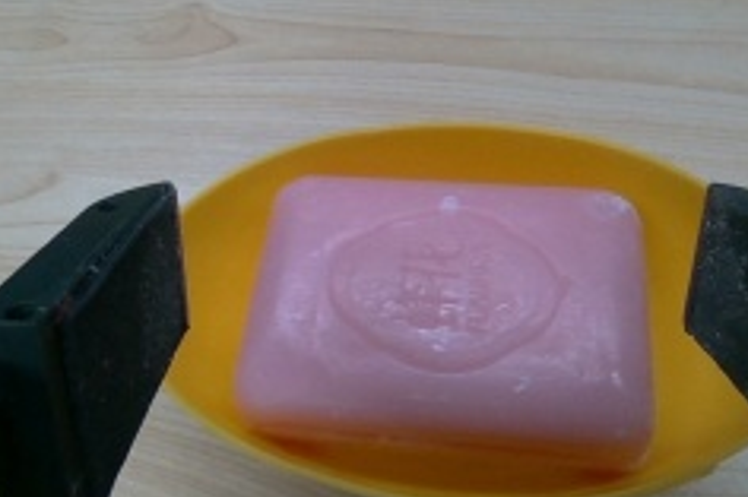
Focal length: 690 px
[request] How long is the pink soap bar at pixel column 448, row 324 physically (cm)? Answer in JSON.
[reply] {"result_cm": 7.4}
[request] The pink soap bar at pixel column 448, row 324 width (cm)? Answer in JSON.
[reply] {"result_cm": 5.0}
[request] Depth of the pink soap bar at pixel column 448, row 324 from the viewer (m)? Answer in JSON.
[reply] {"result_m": 0.127}
